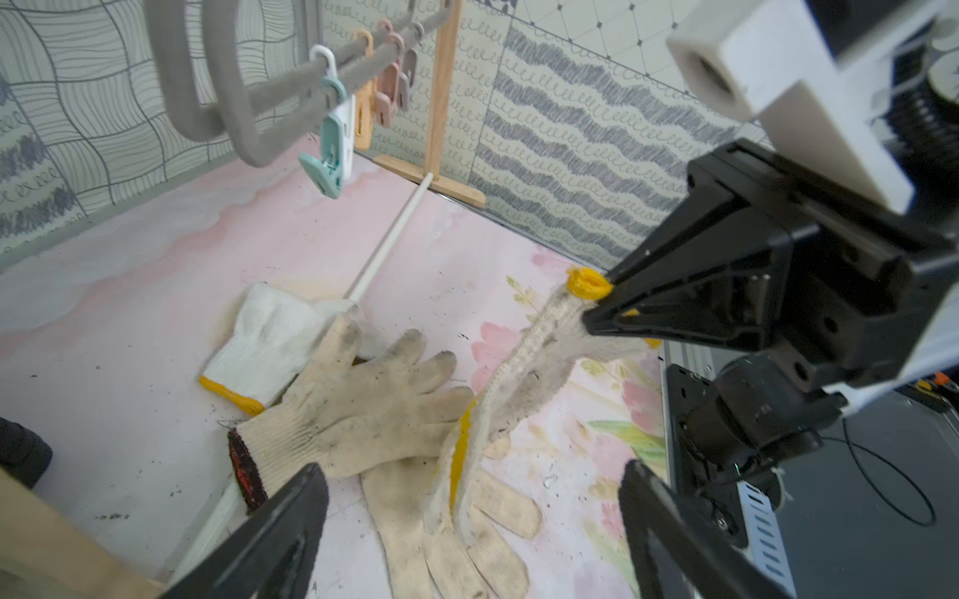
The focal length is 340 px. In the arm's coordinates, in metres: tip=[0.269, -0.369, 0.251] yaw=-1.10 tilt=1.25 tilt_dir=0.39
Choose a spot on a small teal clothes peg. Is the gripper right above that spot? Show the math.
Small teal clothes peg: pixel (324, 169)
Where the gripper would land: (400, 583)
Offset right in the picture ≈ -0.090 m
Offset up in the picture ≈ 0.163 m
Picture right, in the arm's axes = (cos(yaw), sin(yaw)) = (cos(-1.10), sin(-1.10)) = (0.454, -0.891)
Picture up, in the arm's axes = (-sin(yaw), cos(yaw)) = (0.891, 0.454)
Move = offset right · picture right + offset up · picture up = -0.090 · (0.454, -0.891) + 0.163 · (0.891, 0.454) = (0.104, 0.154) m
Target = tip + move = (0.269, -0.369) + (0.104, 0.154) = (0.373, -0.215) m
Length of the move = √(0.104² + 0.154²) = 0.186 m
Lined up (within 0.02 m)? 0.186 ≥ 0.02, so no
